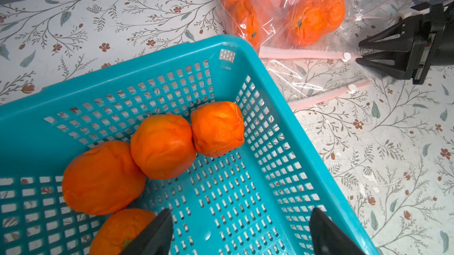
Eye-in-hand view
1. Checking alignment with the orange located at (x=103, y=181): does the arm go left or right?
left
2. whats the distance gripper tips -> the teal basket located at (x=243, y=200)
Measure in metres.
0.149 metres
3. how far till the fingertips are even with the orange located at (x=103, y=181)
Measure in metres.
0.058 metres
